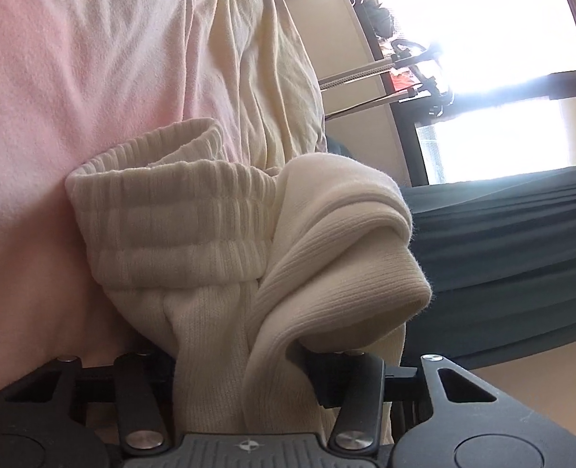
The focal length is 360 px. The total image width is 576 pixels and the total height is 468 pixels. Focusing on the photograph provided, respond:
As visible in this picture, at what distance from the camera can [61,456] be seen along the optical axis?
45 mm

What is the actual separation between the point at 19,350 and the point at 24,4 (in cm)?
10.6

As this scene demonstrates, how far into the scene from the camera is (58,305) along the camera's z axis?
9.1 centimetres

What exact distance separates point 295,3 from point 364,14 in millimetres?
337

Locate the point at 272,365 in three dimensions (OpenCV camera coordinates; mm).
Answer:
(-4, 34, 88)

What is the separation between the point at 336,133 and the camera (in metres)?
1.644

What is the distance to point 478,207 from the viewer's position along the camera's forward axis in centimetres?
157.1

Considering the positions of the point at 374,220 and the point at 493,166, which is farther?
the point at 493,166

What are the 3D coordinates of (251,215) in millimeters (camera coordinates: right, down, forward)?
(-10, -5, 100)

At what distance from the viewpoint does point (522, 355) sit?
1857 mm

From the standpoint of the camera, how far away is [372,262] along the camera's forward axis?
87mm

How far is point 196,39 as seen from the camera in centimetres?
21.5

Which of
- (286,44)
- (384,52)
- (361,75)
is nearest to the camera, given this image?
(286,44)

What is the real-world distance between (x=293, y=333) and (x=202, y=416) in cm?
3.7

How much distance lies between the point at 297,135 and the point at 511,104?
1769 millimetres

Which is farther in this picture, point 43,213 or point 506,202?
point 506,202

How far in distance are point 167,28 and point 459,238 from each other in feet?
5.906

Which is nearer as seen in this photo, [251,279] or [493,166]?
[251,279]

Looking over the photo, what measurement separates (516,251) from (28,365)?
204.2 centimetres

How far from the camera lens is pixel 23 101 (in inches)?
3.06

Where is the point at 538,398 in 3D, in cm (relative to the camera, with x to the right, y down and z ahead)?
(149.8, 91.2, 152.6)

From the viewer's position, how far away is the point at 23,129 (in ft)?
0.258

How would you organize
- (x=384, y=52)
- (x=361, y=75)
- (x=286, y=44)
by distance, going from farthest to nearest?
(x=384, y=52) → (x=361, y=75) → (x=286, y=44)
